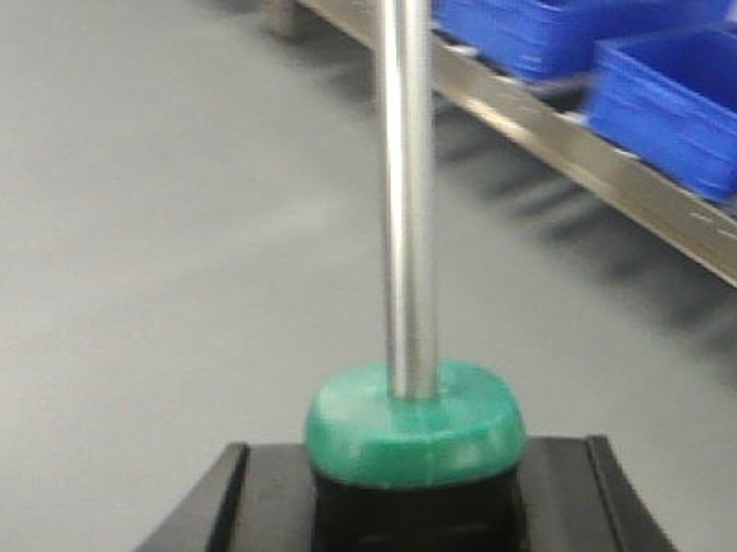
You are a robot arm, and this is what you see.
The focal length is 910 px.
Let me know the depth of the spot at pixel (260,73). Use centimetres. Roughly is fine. 247 centimetres.
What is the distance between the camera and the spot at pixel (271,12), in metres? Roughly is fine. 2.58 metres.
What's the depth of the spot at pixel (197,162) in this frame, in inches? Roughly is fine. 84 inches.
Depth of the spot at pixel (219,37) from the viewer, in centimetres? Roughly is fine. 259 centimetres.
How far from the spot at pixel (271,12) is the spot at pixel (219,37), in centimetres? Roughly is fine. 16 centimetres.
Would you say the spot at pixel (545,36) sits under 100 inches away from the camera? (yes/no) Yes.
